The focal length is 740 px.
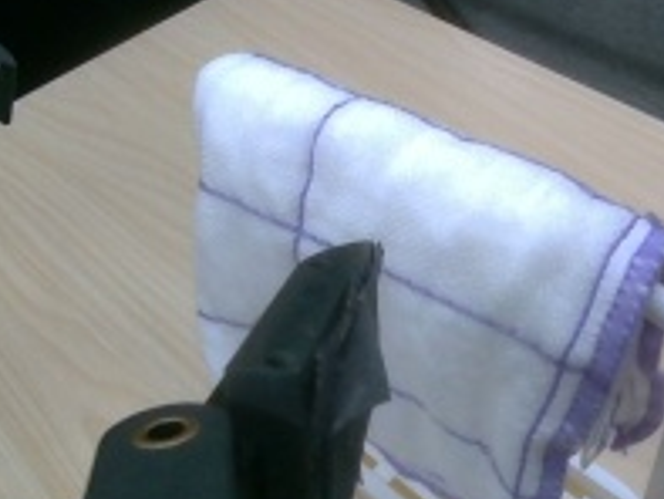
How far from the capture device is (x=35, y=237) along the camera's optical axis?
1.611 ft

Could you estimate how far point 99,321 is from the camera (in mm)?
434

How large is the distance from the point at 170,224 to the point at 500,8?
1.346 metres

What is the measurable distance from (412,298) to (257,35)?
462 millimetres

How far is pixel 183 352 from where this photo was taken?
1.335 ft

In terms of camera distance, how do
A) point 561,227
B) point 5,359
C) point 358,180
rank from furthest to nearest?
point 5,359 → point 358,180 → point 561,227

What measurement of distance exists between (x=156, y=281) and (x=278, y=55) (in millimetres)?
213

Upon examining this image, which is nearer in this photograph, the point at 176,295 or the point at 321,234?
the point at 321,234

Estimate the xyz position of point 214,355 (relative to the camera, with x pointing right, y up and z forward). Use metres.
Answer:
(-0.034, -0.032, 0.236)

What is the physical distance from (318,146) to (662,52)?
4.738 feet

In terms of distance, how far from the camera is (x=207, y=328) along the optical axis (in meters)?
0.235

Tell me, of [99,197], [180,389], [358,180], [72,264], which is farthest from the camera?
[99,197]

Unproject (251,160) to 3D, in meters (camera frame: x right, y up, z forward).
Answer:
(-0.020, 0.023, 0.197)

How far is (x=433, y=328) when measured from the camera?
0.169 meters

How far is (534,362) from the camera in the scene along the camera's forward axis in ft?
0.495

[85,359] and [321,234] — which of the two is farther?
[85,359]

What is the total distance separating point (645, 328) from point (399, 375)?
0.228 ft

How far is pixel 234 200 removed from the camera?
0.204 m

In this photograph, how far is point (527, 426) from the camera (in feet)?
0.521

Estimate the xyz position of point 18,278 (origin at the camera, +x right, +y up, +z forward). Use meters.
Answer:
(-0.177, -0.017, 0.471)

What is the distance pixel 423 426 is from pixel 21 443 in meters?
0.264

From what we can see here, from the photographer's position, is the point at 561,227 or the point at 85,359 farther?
the point at 85,359

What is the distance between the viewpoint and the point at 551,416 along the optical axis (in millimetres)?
154
